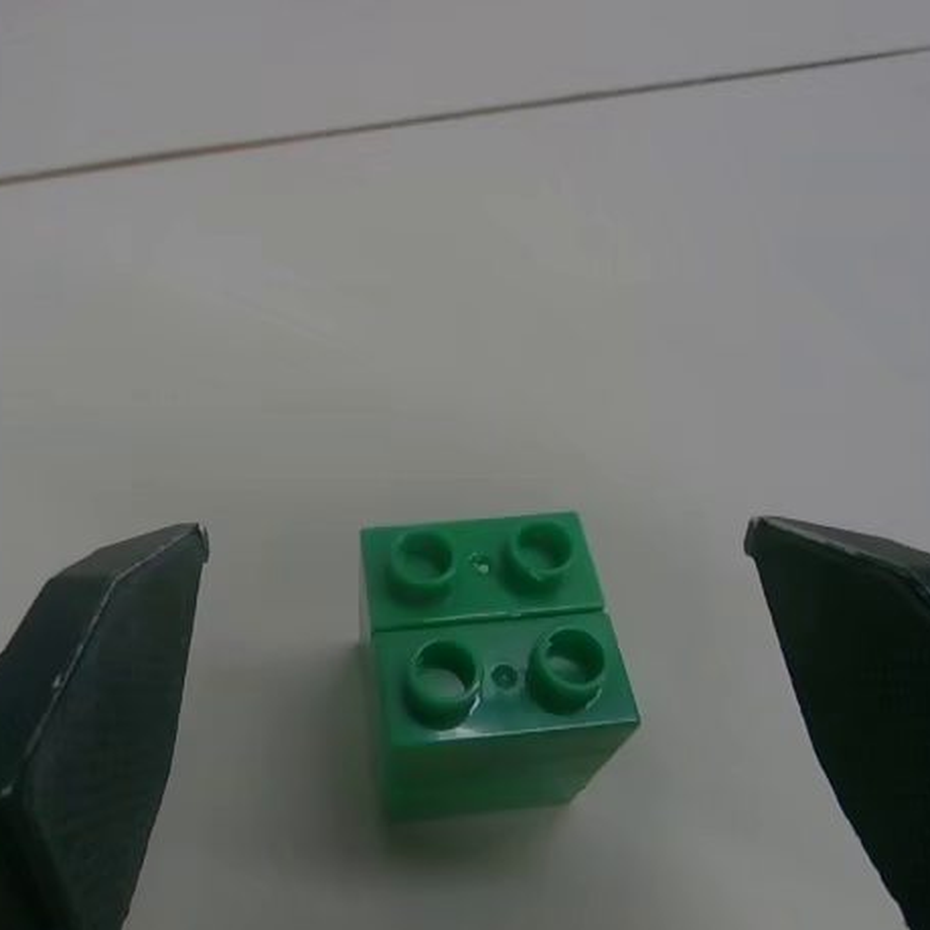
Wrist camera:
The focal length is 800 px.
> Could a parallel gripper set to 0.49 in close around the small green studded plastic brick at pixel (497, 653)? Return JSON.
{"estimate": false}
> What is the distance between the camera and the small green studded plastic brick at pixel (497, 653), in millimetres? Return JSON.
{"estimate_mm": 100}
